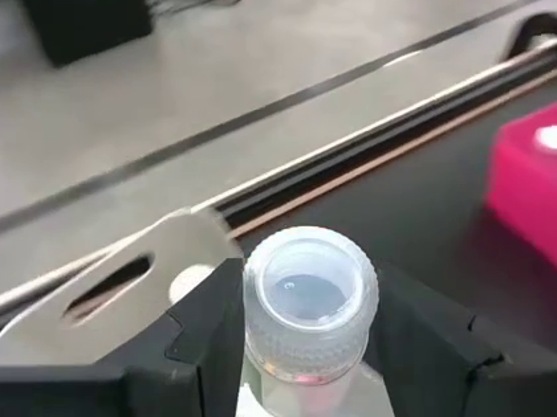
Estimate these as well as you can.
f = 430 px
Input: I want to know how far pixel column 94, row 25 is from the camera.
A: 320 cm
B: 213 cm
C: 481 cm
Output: B: 213 cm
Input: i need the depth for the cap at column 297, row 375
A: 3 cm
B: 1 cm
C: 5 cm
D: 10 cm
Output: D: 10 cm
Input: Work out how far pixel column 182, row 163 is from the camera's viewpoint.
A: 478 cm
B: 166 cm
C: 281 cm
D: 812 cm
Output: B: 166 cm
